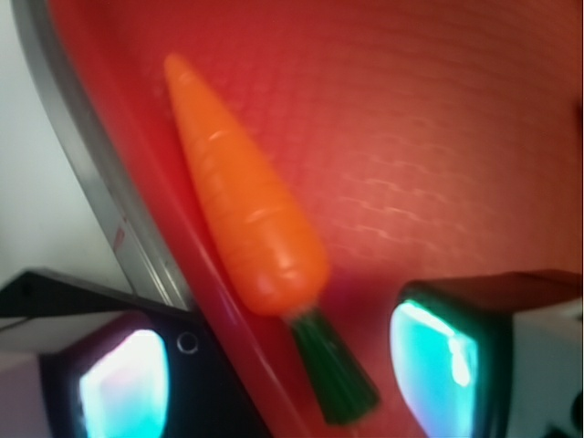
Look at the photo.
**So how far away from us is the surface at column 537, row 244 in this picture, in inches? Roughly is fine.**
4 inches

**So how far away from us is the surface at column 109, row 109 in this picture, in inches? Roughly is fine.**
4 inches

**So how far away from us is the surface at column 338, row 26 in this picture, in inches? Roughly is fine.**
4 inches

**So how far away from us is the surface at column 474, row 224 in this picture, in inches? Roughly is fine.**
4 inches

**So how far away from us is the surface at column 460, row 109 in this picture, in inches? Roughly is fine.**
4 inches

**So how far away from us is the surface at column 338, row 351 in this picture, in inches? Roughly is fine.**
3 inches

